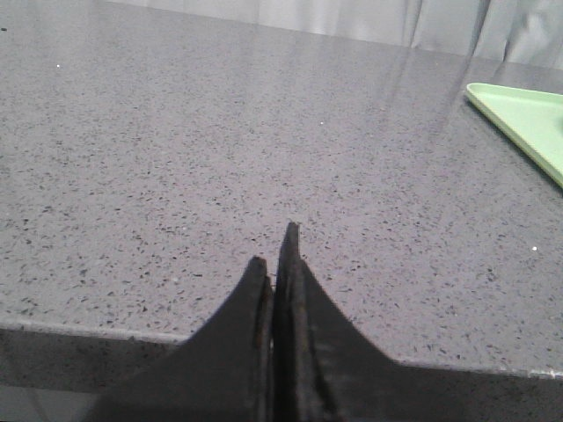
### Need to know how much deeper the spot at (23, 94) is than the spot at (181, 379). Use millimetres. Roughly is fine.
280 mm

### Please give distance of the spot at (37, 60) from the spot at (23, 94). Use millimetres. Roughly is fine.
92 mm

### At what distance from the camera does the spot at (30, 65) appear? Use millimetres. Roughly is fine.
400 mm

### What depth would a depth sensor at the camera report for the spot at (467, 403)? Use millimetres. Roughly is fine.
182 mm

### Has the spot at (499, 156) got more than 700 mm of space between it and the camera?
No

